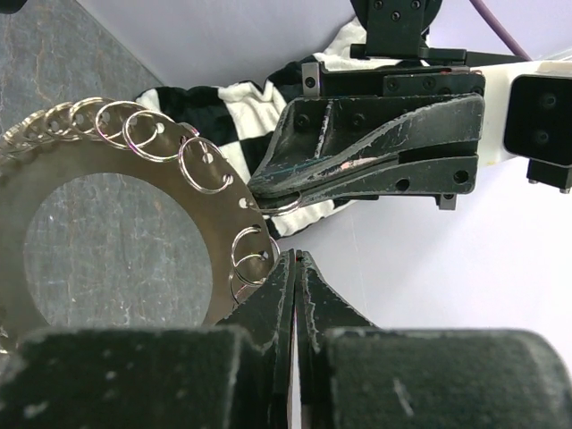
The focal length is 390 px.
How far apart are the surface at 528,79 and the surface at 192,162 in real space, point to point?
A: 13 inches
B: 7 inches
B
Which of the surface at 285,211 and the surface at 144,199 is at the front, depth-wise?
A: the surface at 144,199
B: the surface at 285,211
B
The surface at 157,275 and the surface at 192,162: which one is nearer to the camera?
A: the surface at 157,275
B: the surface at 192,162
B
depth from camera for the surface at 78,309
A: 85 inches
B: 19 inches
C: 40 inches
B
